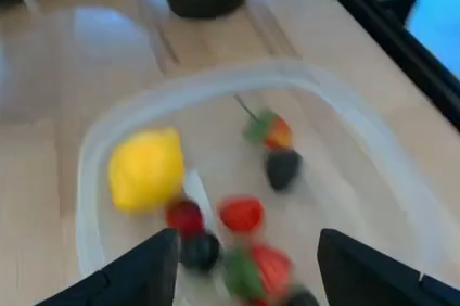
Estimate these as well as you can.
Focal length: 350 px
If crop_x is updated from the red cherry at <241, 212>'s center x to the yellow lemon's center x, does the crop move toward the right or left?
Answer:
Left
Suppose something hits the red cherry at <241, 212> on the side opposite the yellow lemon. Does the red cherry at <241, 212> move right or left in the image?
Answer:
Left
